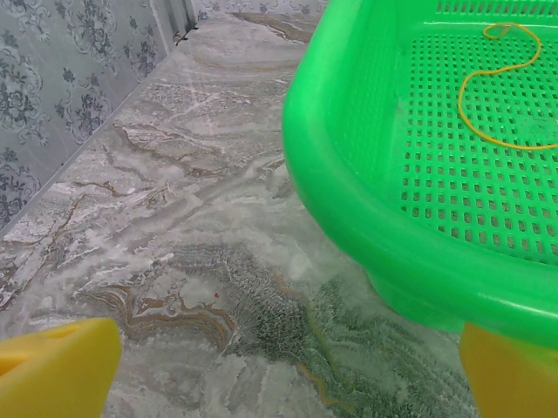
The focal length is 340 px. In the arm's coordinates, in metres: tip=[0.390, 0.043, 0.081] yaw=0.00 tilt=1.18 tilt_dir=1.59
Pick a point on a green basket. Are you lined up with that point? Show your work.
Green basket: pixel (349, 201)
Where the gripper would land, going straight down: (296, 396)
Error right in the image ≈ 0.016 m
Error up in the image ≈ 0.017 m
Image right, in the arm's axes = (cos(yaw), sin(yaw)) = (cos(0.00), sin(0.00)) = (1.000, 0.000)
Image up, in the arm's axes = (-sin(yaw), cos(yaw)) = (0.000, 1.000)
Move = error right × image right + error up × image up = 0.016 × (1.000, 0.000) + 0.017 × (0.000, 1.000) = (0.016, 0.017) m
New position = tip + move = (0.390, 0.043) + (0.016, 0.017) = (0.406, 0.060) m
Length of the move = √(0.016² + 0.017²) = 0.023 m
Lined up (within 0.02 m)? 0.023 ≥ 0.02, so no
